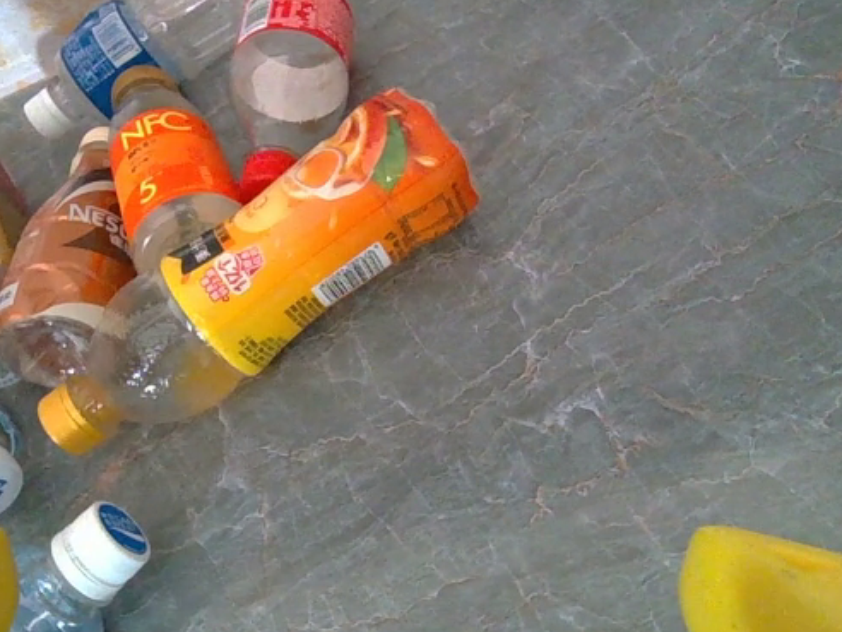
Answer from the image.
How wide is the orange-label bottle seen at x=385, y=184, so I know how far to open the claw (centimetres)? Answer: 5.4 centimetres
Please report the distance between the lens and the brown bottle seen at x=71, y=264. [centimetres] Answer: 30.3 centimetres
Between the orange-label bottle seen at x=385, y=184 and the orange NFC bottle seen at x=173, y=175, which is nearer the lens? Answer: the orange-label bottle
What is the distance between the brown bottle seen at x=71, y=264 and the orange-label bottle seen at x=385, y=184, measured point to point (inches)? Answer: 5.9 inches
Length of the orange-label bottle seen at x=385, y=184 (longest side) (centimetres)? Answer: 12.1 centimetres
